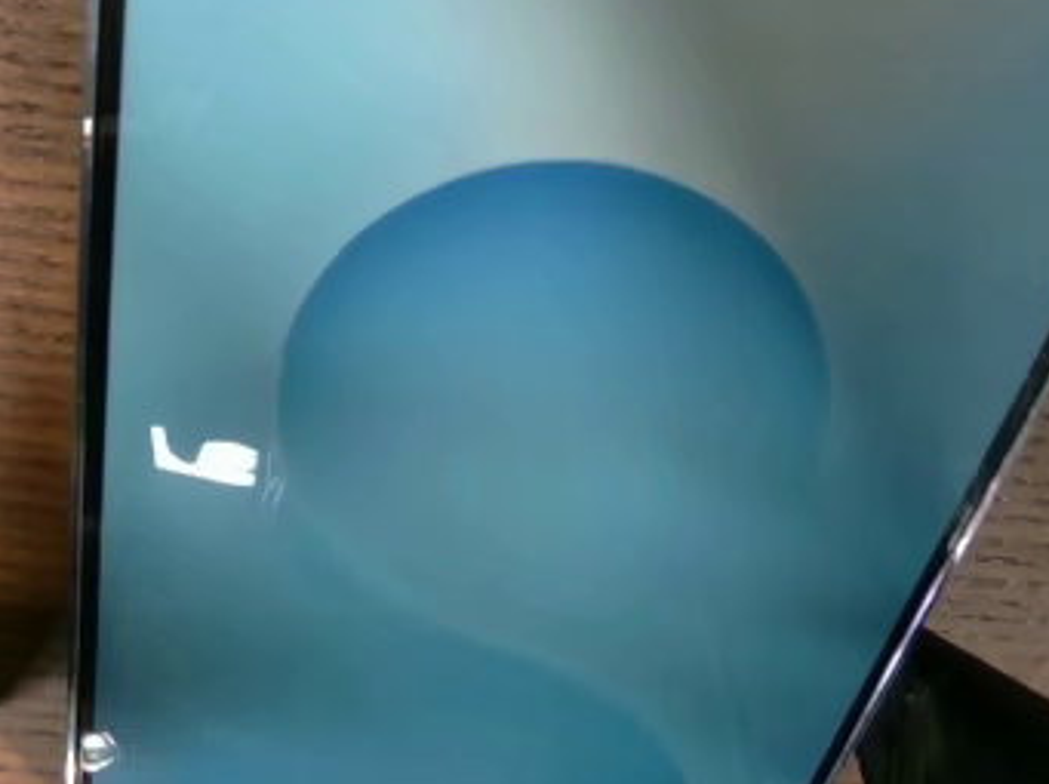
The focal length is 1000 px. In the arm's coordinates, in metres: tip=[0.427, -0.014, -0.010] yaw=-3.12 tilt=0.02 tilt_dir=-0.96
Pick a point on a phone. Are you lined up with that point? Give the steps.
Phone: at (659, 81)
Where the gripper would land: (429, 671)
Error right in the image ≈ 0.015 m
Error up in the image ≈ 0.057 m
Image right, in the arm's axes = (cos(yaw), sin(yaw)) = (cos(-3.12), sin(-3.12)) = (-1.000, -0.022)
Image up, in the arm's axes = (-sin(yaw), cos(yaw)) = (0.022, -1.000)
Move = error right * image right + error up * image up = 0.015 * (-1.000, -0.022) + 0.057 * (0.022, -1.000) = (-0.014, -0.057) m
New position = tip + move = (0.427, -0.014) + (-0.014, -0.057) = (0.413, -0.071) m
Length of the move = sqrt((-0.014)^2 + (-0.057)^2) = 0.059 m
Lined up (within 0.02 m)? 0.059 >= 0.02, so no
